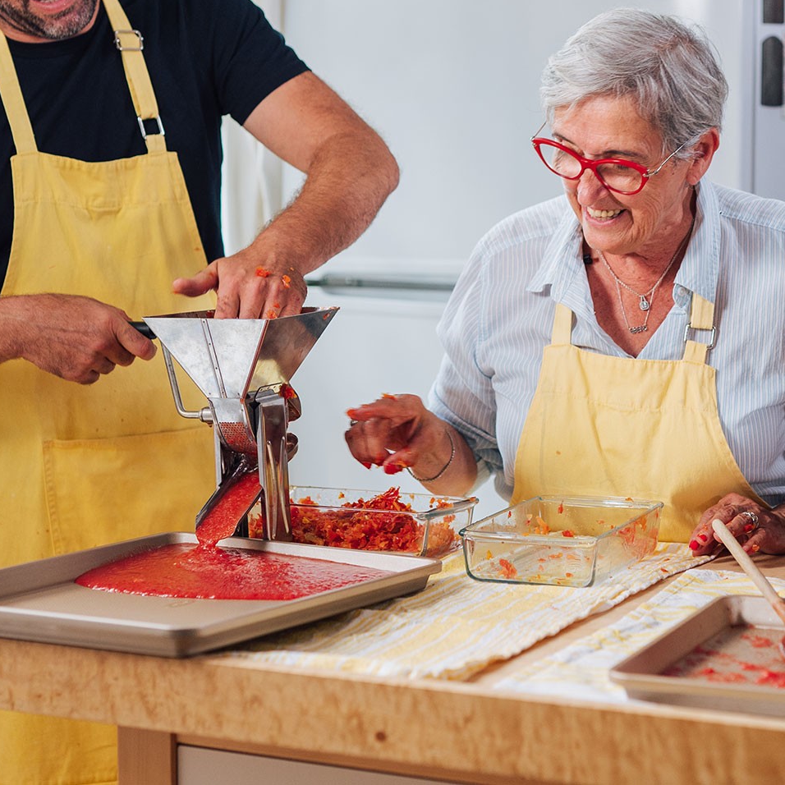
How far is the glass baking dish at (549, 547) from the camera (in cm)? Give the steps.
Edges: (462, 541), (657, 541)
Real span: about 20.2 cm
Span in pixels = 657 - 462 = 195 px
Focal length: about 1360 px
Distance from the camera = focal length * real span / span in pixels = 1360 * 20.2 / 195 = 140.9 cm
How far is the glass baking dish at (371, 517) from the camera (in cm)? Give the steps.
Edges: (289, 503), (471, 523)
Real span: about 20.2 cm
Span in pixels = sqrt((471 - 289)^2 + (523 - 503)^2) = 183 px
Distance from the camera = focal length * real span / span in pixels = 1360 * 20.2 / 183 = 150.1 cm
